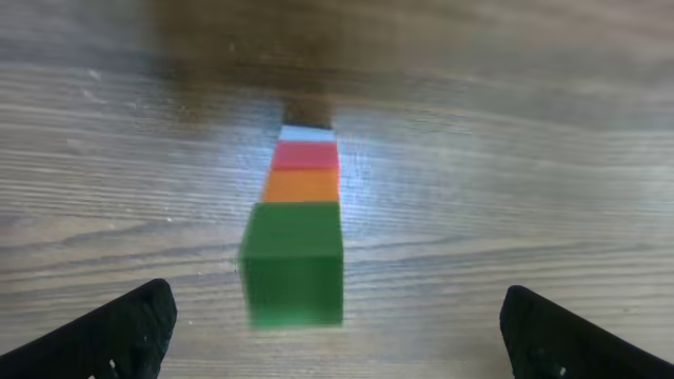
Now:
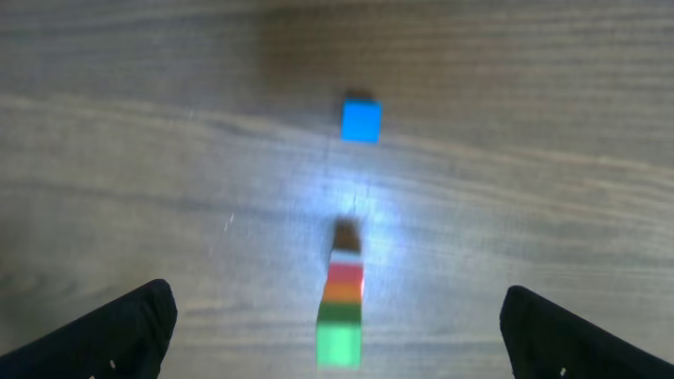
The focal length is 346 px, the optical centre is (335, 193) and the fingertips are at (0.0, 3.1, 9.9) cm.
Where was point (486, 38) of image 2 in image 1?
out of view
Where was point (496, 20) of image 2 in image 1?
out of view
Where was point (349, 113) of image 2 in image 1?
out of view
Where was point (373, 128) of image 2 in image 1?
out of view
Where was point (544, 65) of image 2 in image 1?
out of view
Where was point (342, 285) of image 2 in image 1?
[302, 172]
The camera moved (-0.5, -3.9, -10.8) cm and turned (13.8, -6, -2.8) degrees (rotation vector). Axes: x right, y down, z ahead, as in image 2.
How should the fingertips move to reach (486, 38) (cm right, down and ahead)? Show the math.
In image 1: out of view, so can't triangulate
Estimated depth ≈ 25.0 cm
Right of the camera = (x − centre x) × depth ÷ focal length = (486 − 335) × 25.0 ÷ 346 = 10.9 cm
Down from the camera = (y − centre y) × depth ÷ focal length = (38 − 193) × 25.0 ÷ 346 = -11.2 cm
Offset = (right, down, depth) − fingertips = (10.9, -11.2, 25.0) − (0.0, 3.1, 9.9) = (10.9, -14.3, 15.1) cm
Between the fingers? no
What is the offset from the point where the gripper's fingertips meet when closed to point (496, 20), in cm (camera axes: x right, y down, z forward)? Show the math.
In image 1: out of view, so can't triangulate
Estimated depth ≈ 24.7 cm
Right of the camera ≈ 11.6 cm
Down from the camera ≈ -12.5 cm
Offset = (right, down, depth) − fingertips = (11.6, -12.5, 24.7) − (0.0, 3.1, 9.9) = (11.6, -15.6, 14.8) cm
Between the fingers? no
